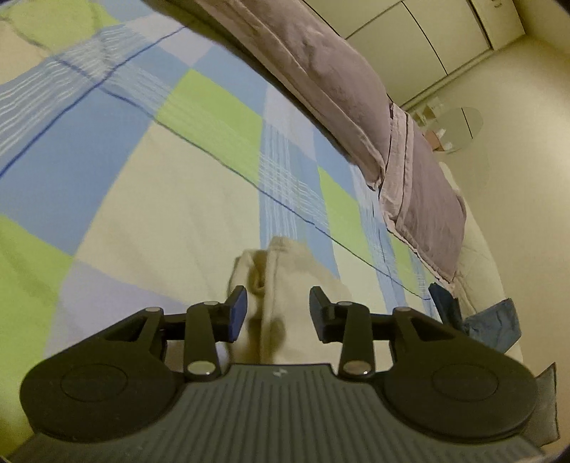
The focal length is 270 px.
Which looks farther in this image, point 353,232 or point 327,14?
point 327,14

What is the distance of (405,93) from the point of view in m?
2.10

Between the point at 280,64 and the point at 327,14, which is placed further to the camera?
the point at 327,14

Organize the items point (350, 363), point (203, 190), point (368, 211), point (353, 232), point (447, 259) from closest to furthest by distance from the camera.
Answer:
point (350, 363)
point (203, 190)
point (353, 232)
point (368, 211)
point (447, 259)

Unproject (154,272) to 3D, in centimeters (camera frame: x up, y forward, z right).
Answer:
(-2.8, 16.4, -8.6)

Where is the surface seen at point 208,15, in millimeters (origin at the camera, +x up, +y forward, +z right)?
(448, 400, -152)

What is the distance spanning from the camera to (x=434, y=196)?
85.6 centimetres

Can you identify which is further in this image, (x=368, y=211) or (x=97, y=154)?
(x=368, y=211)

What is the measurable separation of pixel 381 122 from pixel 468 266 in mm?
918

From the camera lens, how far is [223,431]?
1.57 inches

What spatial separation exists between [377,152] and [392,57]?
1881 mm

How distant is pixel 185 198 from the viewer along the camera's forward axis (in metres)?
0.22

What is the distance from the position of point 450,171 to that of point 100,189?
2023 mm

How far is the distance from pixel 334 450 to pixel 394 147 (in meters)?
0.89

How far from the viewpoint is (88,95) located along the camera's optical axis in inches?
6.86

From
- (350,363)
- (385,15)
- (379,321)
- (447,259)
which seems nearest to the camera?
(350,363)

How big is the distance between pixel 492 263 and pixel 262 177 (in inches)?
53.15

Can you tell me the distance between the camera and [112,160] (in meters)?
0.17

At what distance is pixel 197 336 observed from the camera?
74 millimetres

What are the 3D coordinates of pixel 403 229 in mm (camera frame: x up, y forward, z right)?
(6, 739, 369)

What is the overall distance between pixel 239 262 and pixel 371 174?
58.6cm

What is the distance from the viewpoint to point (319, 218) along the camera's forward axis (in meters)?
0.40

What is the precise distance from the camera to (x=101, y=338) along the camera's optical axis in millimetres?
64
